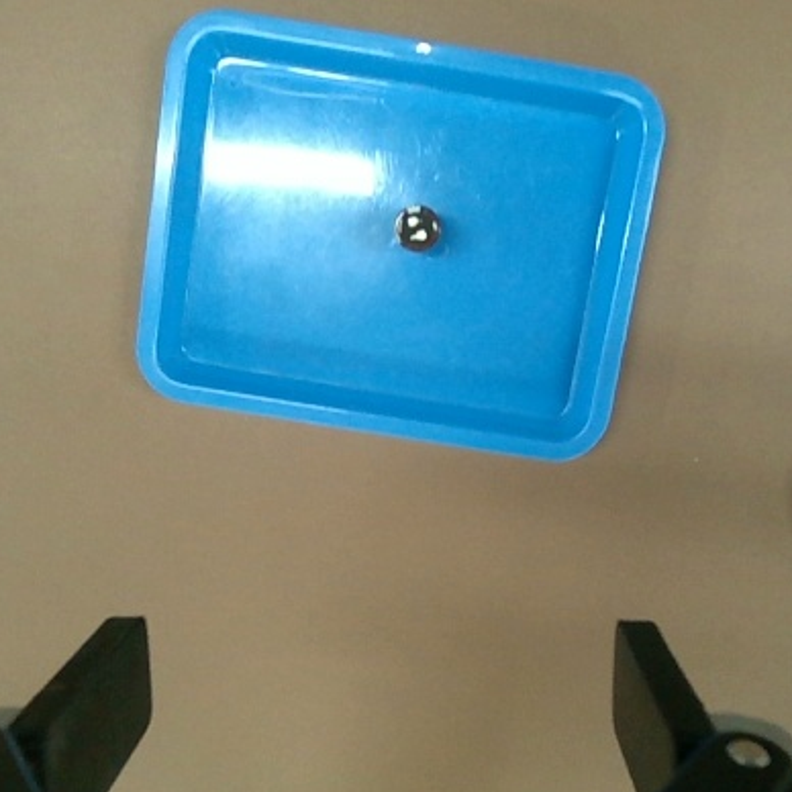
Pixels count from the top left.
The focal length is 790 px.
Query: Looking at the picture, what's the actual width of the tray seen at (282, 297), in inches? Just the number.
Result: 13.2
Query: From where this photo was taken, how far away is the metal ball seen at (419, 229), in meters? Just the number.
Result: 0.514
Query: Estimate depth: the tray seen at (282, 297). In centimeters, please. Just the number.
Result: 56.9
